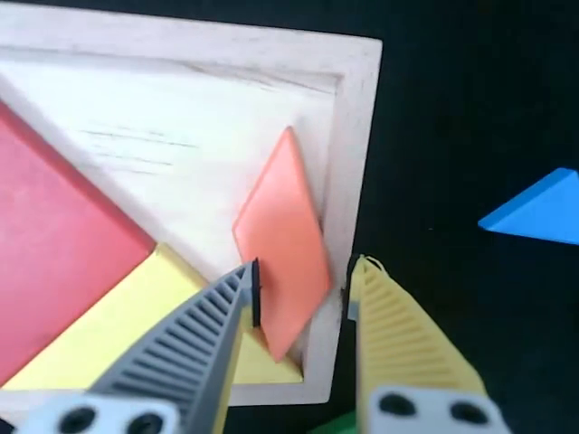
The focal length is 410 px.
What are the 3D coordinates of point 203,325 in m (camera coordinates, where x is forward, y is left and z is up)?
(0.099, 0.018, -0.027)

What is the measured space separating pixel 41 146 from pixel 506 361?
0.580 feet

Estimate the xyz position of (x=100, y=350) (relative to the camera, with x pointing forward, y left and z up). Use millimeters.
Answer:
(134, 58, -45)

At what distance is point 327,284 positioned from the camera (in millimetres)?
134

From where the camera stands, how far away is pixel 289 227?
128 mm

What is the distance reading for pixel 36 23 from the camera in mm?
105

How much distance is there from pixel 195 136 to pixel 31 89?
0.04 meters

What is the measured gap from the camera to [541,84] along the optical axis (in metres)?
0.13

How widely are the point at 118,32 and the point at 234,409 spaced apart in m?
0.14

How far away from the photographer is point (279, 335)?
141 millimetres

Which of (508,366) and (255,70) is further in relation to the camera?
(508,366)

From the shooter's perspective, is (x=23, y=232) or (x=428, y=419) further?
(x=23, y=232)

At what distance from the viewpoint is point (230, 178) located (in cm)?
12.5

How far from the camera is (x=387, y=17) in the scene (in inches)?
4.64

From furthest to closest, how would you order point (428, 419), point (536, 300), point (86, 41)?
point (536, 300), point (86, 41), point (428, 419)

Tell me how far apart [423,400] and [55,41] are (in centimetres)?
11.9

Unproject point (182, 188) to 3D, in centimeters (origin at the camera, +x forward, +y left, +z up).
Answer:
(12.4, 2.9, 0.7)

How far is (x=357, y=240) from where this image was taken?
0.14m

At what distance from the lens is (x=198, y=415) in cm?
7.5

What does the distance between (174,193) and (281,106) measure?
0.04 metres

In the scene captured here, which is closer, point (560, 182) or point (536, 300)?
point (560, 182)

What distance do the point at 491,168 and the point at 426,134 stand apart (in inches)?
1.03

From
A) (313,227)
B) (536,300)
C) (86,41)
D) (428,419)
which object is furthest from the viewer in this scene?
(536,300)
